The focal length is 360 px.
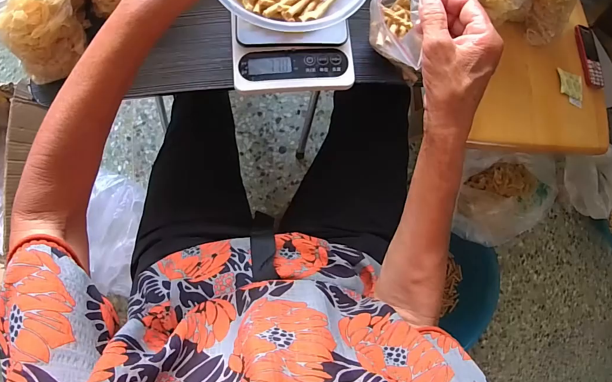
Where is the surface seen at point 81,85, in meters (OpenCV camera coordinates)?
(-0.156, -0.074, 0.210)

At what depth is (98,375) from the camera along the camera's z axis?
6.18 inches

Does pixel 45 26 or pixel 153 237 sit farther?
pixel 153 237

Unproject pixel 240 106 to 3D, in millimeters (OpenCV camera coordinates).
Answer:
(-169, -219, 909)

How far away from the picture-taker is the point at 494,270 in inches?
34.33

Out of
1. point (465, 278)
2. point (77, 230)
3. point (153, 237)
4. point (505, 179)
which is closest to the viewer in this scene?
point (77, 230)

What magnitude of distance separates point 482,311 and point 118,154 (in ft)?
3.605

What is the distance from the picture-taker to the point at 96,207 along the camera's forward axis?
786 millimetres

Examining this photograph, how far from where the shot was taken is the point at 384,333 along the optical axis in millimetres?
314

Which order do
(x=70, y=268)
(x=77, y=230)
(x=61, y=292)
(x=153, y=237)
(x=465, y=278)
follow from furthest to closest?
1. (x=465, y=278)
2. (x=153, y=237)
3. (x=77, y=230)
4. (x=70, y=268)
5. (x=61, y=292)

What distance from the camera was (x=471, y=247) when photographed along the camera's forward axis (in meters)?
0.920

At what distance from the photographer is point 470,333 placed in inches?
36.65

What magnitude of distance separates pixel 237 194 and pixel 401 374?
1.371 ft

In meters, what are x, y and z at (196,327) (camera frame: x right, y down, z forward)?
(-0.091, 0.117, 0.283)

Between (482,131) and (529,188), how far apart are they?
43.3 cm

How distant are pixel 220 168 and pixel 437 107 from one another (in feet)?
1.345

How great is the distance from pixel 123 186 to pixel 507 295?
1188 millimetres

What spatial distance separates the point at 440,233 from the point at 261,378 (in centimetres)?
20.5

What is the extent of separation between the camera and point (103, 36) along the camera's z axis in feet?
0.674

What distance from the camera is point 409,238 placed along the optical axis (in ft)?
1.108

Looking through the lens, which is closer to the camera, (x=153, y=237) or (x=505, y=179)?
(x=153, y=237)

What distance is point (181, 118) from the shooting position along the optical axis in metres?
0.578
